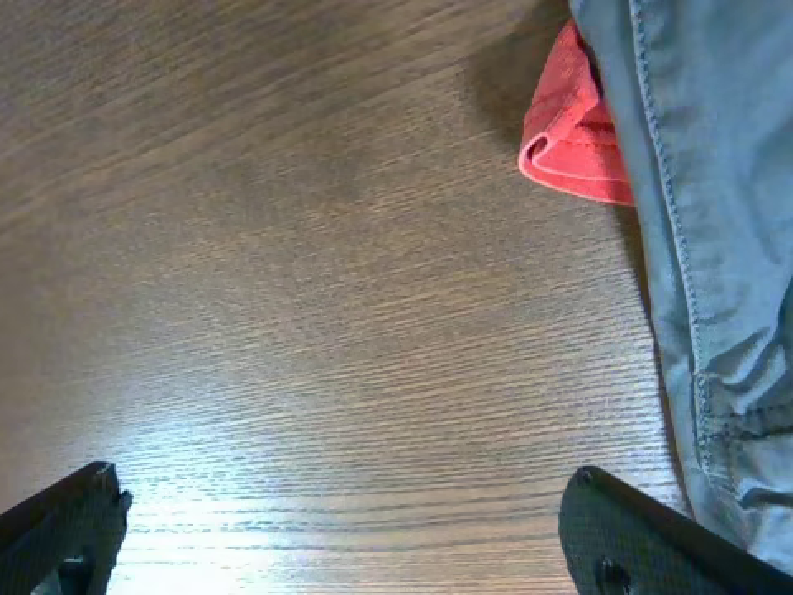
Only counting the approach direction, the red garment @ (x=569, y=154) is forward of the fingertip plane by 3.2 in.
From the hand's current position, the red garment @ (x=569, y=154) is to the right.
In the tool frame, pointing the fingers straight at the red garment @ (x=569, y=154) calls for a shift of 2.5 in to the right and 1.8 in up.
